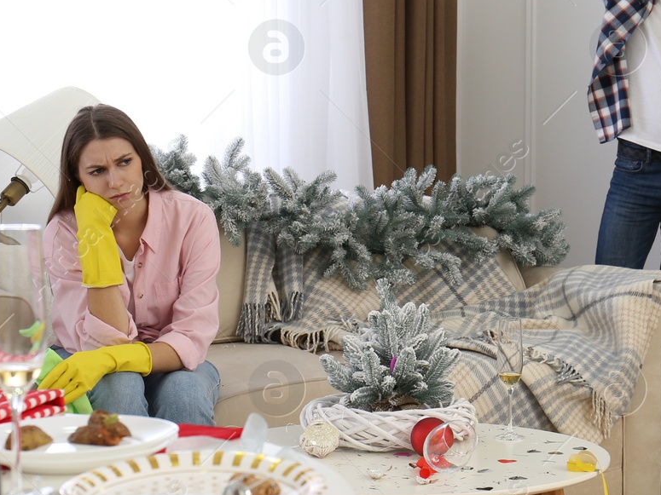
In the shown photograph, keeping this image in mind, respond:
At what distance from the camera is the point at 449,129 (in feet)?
13.0

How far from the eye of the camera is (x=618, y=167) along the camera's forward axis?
315 centimetres

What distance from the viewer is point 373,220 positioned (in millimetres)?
2738

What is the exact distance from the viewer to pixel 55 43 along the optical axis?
272 centimetres

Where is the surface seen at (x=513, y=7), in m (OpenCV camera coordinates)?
(0.70, -0.93, 3.96)

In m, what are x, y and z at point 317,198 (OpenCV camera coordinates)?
(-0.03, -0.13, 2.73)

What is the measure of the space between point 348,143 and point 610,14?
97 cm

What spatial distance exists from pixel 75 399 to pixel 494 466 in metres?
0.70

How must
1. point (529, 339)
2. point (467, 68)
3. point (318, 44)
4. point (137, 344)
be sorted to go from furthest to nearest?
point (467, 68) > point (318, 44) > point (529, 339) > point (137, 344)

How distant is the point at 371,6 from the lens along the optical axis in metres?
3.55

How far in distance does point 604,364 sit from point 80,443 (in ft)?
5.06

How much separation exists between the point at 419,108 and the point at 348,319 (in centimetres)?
133

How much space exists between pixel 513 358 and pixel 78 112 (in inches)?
39.5

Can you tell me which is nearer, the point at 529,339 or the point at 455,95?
the point at 529,339

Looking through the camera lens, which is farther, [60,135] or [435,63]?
[435,63]

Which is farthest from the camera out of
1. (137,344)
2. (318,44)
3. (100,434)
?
(318,44)

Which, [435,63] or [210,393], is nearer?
[210,393]

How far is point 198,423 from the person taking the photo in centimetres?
206

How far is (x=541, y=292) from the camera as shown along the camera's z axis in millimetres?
2792

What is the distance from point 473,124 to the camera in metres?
4.12

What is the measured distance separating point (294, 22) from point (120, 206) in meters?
1.38

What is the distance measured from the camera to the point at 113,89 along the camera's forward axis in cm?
288

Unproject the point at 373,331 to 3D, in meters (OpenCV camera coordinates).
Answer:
(0.07, 0.13, 1.65)
